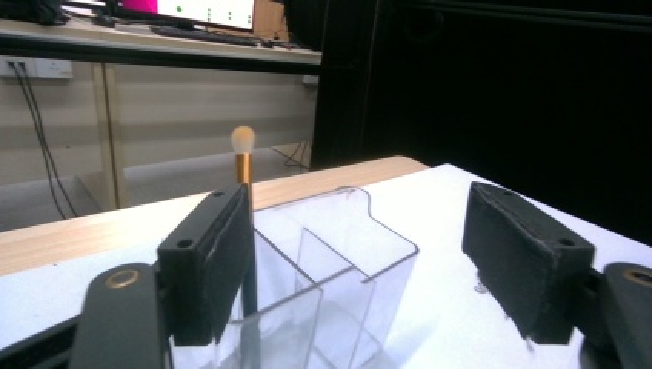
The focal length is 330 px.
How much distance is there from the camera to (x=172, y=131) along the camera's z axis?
1.427 meters

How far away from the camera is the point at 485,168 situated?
1.249m

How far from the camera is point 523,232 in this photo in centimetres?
7.2

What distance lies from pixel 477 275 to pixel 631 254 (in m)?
0.262

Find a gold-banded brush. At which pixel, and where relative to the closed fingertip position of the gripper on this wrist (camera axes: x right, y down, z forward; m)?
(243, 157), offset (-0.051, -0.021, 0.054)

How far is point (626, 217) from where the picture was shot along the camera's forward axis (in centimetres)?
94.1

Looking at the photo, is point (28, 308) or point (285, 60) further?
point (285, 60)

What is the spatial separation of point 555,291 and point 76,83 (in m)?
1.414

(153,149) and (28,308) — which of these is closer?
(28,308)

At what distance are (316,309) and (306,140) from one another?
1.917 meters

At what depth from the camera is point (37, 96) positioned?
104.5cm

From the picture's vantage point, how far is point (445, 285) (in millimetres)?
312

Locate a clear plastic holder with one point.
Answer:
(346, 254)

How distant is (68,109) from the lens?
1121 millimetres

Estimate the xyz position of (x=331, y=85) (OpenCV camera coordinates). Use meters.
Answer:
(0.021, -0.418, 1.404)

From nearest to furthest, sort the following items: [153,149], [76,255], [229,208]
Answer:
[229,208] → [76,255] → [153,149]

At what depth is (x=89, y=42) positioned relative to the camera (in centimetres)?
81.9

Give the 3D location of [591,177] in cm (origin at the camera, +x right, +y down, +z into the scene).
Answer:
(79.3, -2.1, 99.0)

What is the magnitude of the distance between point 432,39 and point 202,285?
1.481 metres
